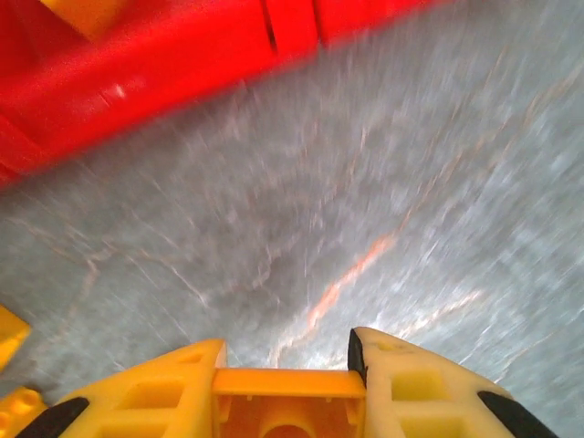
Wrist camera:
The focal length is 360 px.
- What's the straight distance from the desk seen at column 392, row 201 over to the red containers seen at column 136, row 69?
- ~11 centimetres
- What's the straight distance from the orange-yellow brick seen at column 287, row 401 over to pixel column 537, row 176?
- ~15 centimetres
- What's the straight distance from pixel column 321, row 119 over to pixel column 203, row 228?
- ~7 centimetres
- What's the straight distance from pixel column 181, row 198 over to pixel column 86, row 130?
- ~5 centimetres
